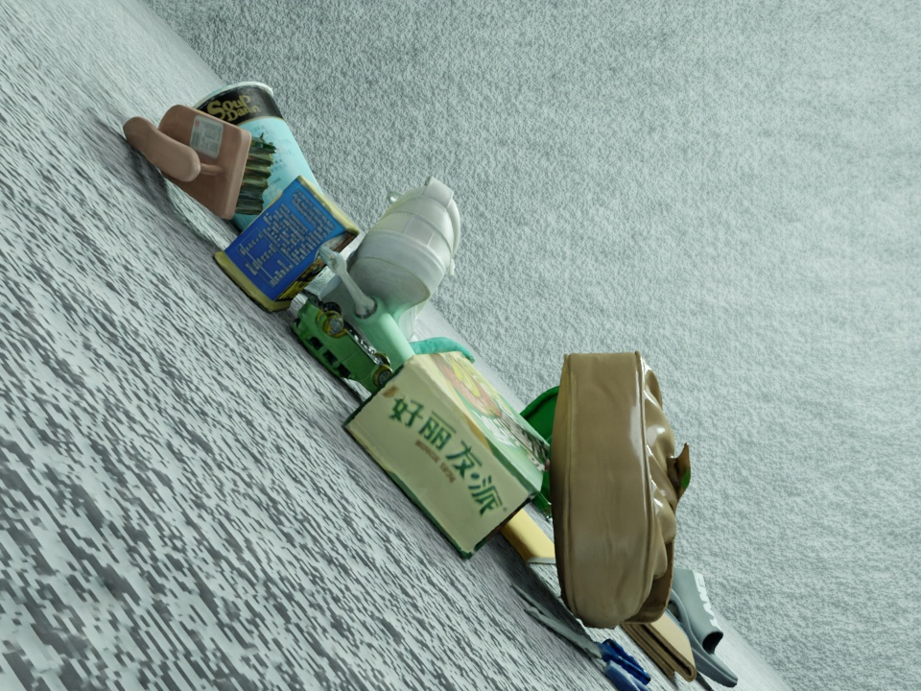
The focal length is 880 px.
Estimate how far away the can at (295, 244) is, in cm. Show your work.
Edges: (242, 290), (331, 201)
Actual size across the line of sight: about 9.2 cm
Size in the image = sqrt((331 - 242)^2 + (290 - 201)^2) = 126 px
Distance = focal length * actual size / size in the image = 880 * 9.2 / 126 = 64.3 cm
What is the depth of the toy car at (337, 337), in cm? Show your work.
Edges: (302, 306), (380, 387)
Actual size across the line of sight: about 8.2 cm
Size in the image = sqrt((380 - 302)^2 + (387 - 306)^2) = 112 px
Distance = focal length * actual size / size in the image = 880 * 8.2 / 112 = 64.4 cm
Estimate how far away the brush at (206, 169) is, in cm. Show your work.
Edges: (132, 117), (258, 212)
Actual size across the line of sight: about 11.7 cm
Size in the image = sqrt((258 - 132)^2 + (212 - 117)^2) = 158 px
Distance = focal length * actual size / size in the image = 880 * 11.7 / 158 = 65.2 cm
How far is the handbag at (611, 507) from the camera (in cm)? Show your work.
Edges: (613, 353), (613, 628)
Actual size across the line of sight: about 20.6 cm
Size in the image = 628 - 353 = 275 px
Distance = focal length * actual size / size in the image = 880 * 20.6 / 275 = 65.9 cm
